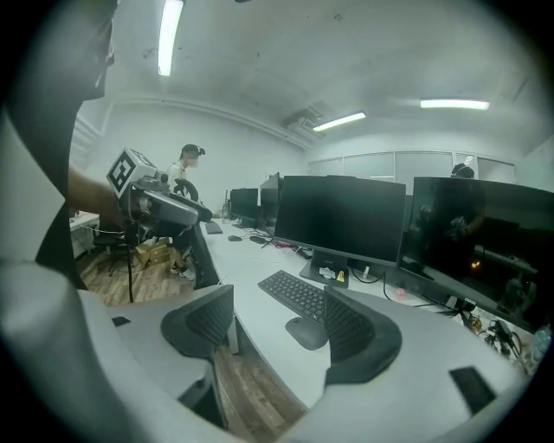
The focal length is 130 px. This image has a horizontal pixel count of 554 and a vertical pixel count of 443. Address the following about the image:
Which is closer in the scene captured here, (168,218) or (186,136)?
(168,218)

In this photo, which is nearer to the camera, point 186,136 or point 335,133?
point 186,136

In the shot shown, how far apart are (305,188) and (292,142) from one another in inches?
141.38

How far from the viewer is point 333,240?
0.508 metres

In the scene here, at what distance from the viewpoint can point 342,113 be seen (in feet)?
8.529

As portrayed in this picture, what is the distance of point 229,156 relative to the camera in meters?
2.708

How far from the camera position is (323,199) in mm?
538

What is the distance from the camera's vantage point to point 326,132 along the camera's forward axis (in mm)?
3218

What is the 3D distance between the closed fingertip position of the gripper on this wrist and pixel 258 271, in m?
0.489

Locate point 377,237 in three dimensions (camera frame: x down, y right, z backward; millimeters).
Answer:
(56, 385, -428)

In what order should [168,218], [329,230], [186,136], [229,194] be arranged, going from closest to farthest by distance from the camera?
[168,218], [329,230], [229,194], [186,136]

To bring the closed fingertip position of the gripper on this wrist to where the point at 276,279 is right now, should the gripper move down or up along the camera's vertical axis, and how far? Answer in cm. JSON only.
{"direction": "down", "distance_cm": 16.6}

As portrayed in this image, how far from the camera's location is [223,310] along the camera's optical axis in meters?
0.074

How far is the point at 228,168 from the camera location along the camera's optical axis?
274.4 cm

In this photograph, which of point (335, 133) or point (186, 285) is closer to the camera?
point (186, 285)

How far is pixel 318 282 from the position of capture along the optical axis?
498mm

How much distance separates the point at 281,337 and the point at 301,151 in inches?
175.09

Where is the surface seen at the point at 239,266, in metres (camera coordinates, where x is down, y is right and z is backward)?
(0.206, -0.177, -0.578)

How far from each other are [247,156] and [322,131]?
2.275 metres

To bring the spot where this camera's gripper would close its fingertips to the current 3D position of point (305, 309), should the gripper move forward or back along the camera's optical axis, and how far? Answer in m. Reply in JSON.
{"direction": "forward", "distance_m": 0.231}

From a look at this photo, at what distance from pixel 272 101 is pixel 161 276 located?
405.3cm

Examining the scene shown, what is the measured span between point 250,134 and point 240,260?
3.313 m

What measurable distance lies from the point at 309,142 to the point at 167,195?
4.311 metres

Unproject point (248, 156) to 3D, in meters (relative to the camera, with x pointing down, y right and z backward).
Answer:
(-1.629, -0.717, -2.950)

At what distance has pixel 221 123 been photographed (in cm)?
241.6

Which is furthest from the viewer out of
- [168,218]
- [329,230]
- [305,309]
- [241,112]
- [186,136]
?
[241,112]

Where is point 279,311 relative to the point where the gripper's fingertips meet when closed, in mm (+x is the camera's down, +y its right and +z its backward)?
(207, 12, -231)
